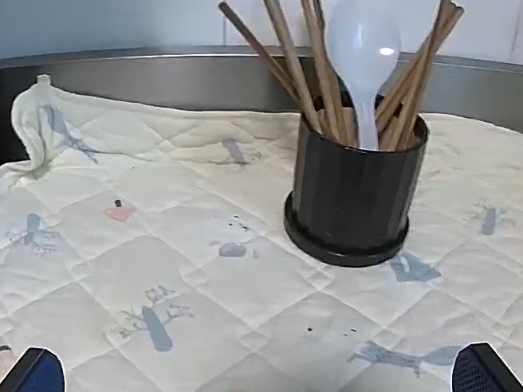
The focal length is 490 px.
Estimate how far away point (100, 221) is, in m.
0.429
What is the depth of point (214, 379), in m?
0.311
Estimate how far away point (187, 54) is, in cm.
46.2
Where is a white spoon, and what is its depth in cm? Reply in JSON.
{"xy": [363, 37], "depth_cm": 39.0}
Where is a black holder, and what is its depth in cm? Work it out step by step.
Location: (349, 199)
Edges: (294, 176), (412, 197)
Span in pixels = √((412 - 294)² + (197 - 176)²) = 120 px
Actual span ≈ 9.6 cm
Distance from the camera = focal length · actual span / span in pixels = 490 · 9.6 / 120 = 39.2 cm
